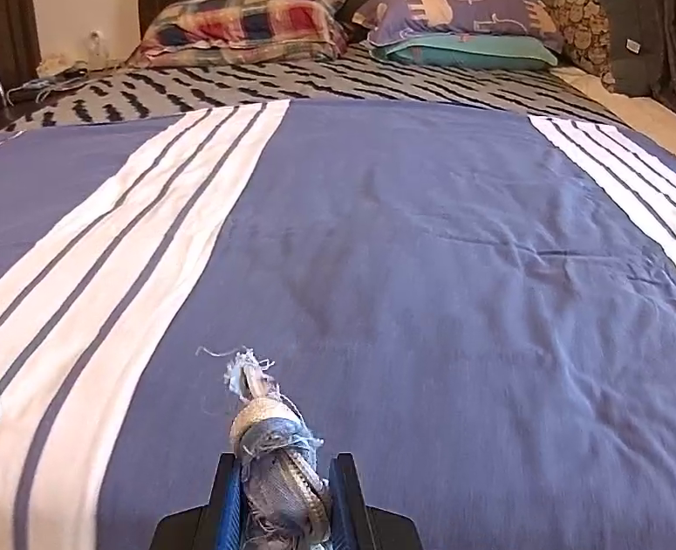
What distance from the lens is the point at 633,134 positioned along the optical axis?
942 millimetres

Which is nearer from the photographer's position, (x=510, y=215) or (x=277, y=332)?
(x=277, y=332)

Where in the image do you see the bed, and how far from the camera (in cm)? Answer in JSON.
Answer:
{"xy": [456, 292], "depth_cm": 38.9}

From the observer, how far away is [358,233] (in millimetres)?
472

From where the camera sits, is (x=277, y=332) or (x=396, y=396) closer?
(x=396, y=396)

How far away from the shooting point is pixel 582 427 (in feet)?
0.91

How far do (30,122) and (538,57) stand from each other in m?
1.43

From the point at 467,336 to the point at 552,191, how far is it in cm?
35.3

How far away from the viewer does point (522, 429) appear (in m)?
0.27

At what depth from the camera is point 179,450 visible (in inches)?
10.12

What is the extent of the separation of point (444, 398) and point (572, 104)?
3.592 feet

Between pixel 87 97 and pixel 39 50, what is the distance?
41.27 inches

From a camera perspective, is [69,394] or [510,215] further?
[510,215]

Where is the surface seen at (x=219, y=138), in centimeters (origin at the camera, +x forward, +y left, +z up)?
(78.9, 17.6, 21.1)

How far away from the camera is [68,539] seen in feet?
0.73

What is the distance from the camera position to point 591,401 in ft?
0.97

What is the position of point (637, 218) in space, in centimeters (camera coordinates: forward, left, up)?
(56.2, -35.2, 7.5)

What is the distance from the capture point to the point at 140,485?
240 mm
